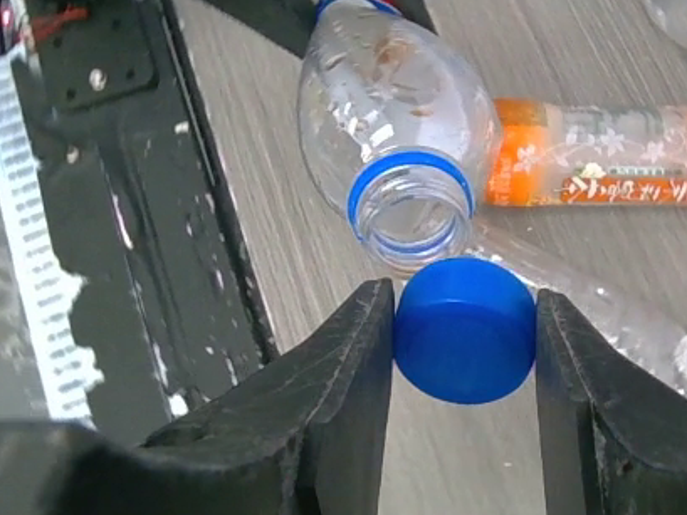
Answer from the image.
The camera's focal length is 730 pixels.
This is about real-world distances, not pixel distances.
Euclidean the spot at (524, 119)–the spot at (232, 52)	0.217 m
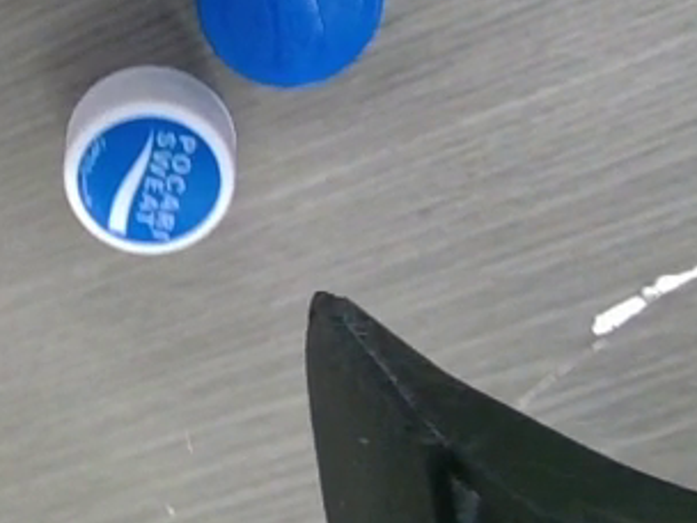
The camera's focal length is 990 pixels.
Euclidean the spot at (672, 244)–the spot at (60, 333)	0.121 m
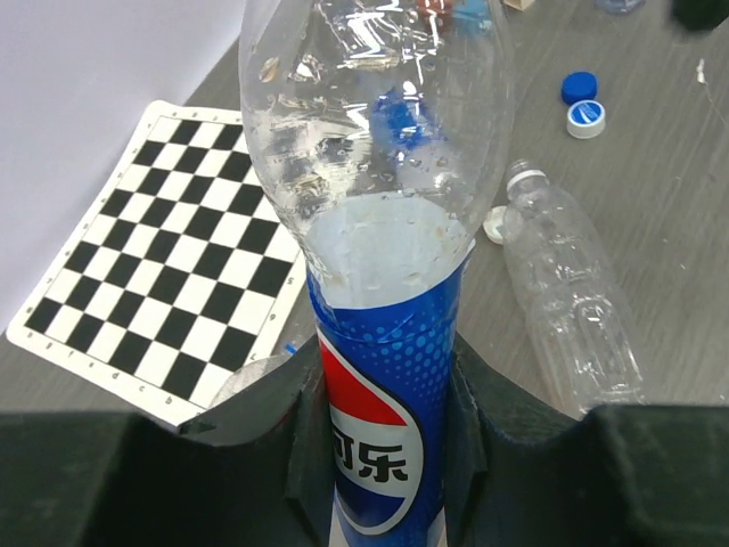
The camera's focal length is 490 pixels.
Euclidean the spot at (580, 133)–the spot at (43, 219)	0.588 m
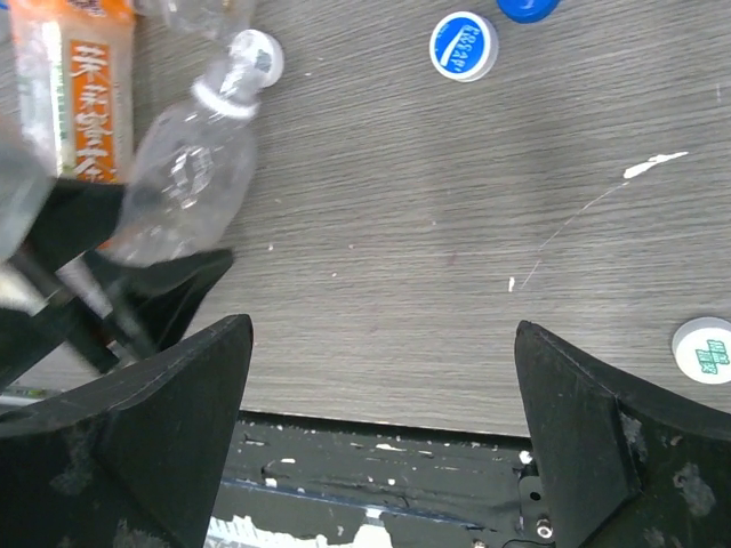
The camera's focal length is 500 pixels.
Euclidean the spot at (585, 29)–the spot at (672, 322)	0.145 m
